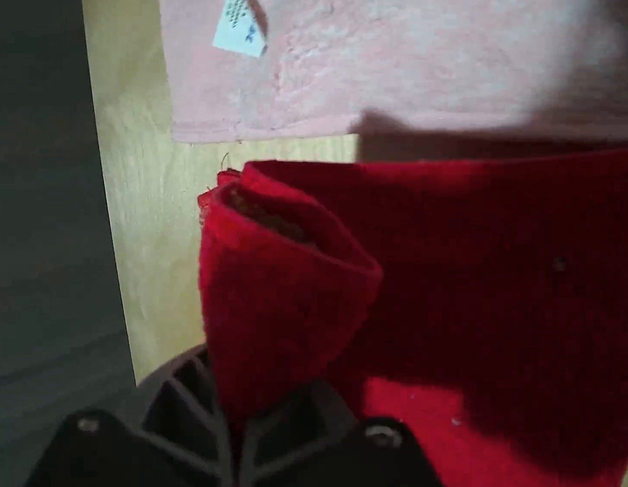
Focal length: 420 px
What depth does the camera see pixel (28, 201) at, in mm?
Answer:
~726 mm
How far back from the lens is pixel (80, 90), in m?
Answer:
~0.749 m
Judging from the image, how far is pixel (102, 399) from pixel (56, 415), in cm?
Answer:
~11.6 cm
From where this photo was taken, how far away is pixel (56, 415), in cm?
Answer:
~86.8 cm
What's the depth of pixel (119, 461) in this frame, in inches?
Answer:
~2.5 in
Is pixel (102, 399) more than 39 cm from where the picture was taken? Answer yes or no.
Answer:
Yes
